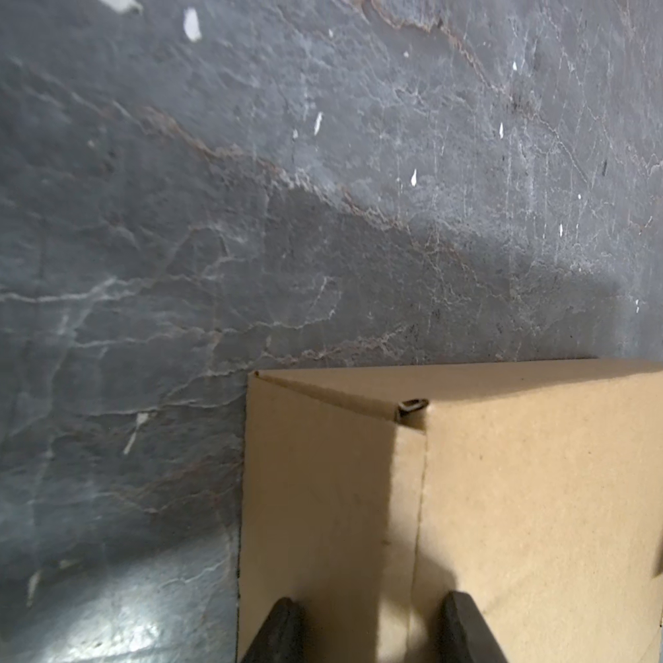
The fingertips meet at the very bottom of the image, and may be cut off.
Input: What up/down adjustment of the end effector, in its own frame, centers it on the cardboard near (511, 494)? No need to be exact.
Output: Up: 19 mm.
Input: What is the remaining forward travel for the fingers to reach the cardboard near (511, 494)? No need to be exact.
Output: 18 mm.
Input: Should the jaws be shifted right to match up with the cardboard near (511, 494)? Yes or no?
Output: Yes.
